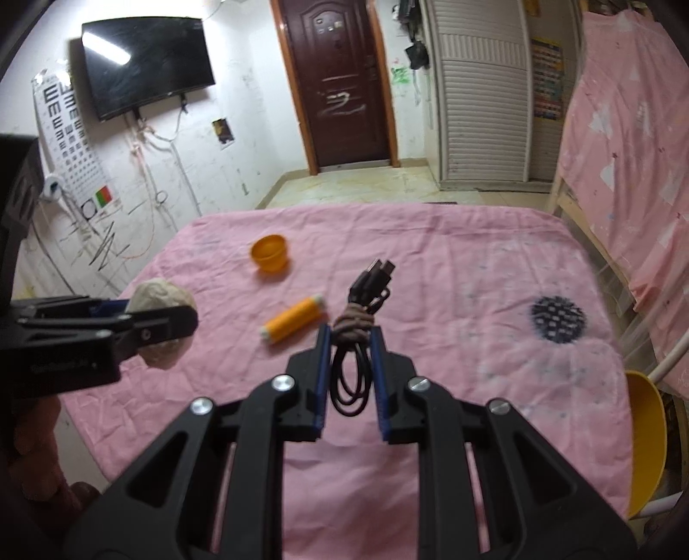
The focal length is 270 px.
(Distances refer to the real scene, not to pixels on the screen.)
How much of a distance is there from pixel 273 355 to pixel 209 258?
0.609 ft

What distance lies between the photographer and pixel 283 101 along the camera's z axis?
2072 millimetres

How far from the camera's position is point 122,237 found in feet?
2.672

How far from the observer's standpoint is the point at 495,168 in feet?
5.663

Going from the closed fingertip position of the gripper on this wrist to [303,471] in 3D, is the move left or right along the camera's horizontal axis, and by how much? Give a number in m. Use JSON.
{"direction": "left", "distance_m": 0.027}

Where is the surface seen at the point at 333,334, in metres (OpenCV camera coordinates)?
(-0.006, 0.027, 0.113)

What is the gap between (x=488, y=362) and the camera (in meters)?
0.153

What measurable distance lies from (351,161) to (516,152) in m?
1.578

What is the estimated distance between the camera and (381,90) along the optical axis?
202.2 cm

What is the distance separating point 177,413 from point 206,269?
7.18 inches

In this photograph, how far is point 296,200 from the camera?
2174 millimetres

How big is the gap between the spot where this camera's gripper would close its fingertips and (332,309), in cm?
8.6

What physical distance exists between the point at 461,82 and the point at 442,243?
70.40 inches

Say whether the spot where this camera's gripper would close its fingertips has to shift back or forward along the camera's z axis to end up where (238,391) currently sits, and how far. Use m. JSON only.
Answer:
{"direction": "forward", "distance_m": 0.037}

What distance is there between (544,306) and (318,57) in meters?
2.635

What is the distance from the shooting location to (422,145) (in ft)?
7.407

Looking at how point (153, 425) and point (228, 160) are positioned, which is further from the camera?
point (228, 160)

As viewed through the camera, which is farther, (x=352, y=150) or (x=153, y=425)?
(x=352, y=150)

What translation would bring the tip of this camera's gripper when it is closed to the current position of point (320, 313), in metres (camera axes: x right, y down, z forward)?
(-0.024, -0.004, 0.077)

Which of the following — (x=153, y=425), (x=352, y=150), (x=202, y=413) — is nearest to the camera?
(x=202, y=413)

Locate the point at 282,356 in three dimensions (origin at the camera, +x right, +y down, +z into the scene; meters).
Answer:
(-0.049, 0.063, 0.186)

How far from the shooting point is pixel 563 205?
116.4 cm

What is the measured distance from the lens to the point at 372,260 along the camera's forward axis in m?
0.250

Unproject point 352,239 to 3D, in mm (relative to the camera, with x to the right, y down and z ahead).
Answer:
(4, -34, 281)

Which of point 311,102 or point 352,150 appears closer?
point 311,102

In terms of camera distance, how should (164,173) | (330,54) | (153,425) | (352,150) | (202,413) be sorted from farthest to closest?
(352,150) > (330,54) > (164,173) > (153,425) > (202,413)

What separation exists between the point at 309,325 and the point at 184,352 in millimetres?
99
